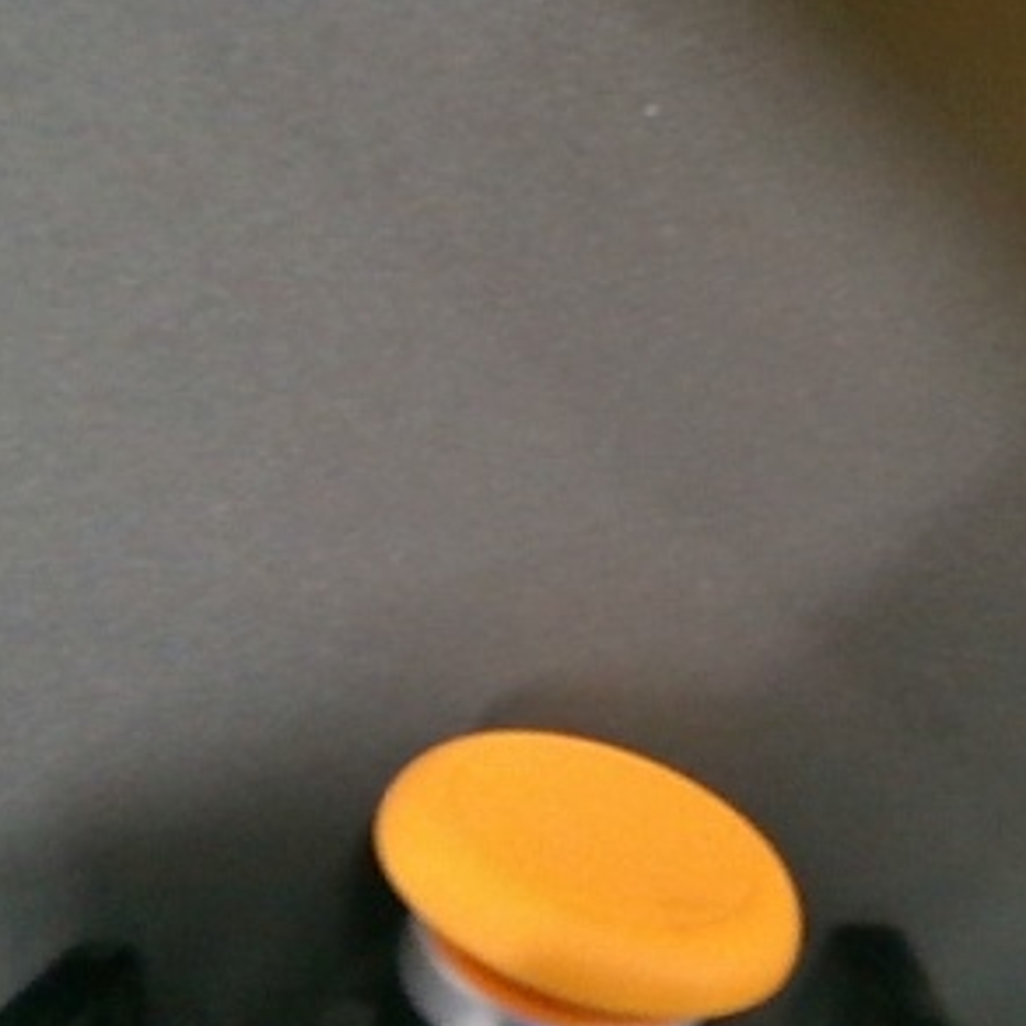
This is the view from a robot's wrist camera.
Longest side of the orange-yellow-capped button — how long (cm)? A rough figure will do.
I'd guess 4 cm.
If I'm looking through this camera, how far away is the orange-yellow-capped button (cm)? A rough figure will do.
Around 13 cm.
